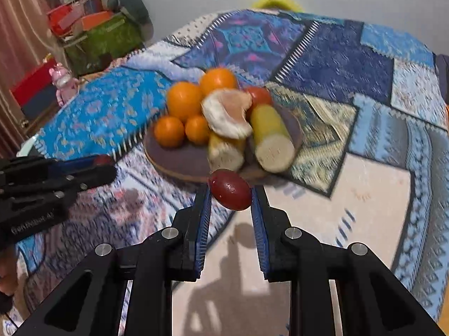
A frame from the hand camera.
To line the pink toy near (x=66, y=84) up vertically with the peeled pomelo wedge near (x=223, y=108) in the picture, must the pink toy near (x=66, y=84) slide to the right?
yes
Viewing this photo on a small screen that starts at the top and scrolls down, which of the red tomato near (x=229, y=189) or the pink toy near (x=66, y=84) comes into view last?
the red tomato
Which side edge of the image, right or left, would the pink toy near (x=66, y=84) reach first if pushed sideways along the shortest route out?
left
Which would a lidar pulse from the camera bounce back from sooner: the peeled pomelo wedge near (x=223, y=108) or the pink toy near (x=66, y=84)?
the peeled pomelo wedge
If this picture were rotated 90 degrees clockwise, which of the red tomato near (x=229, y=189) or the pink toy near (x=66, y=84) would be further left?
the red tomato
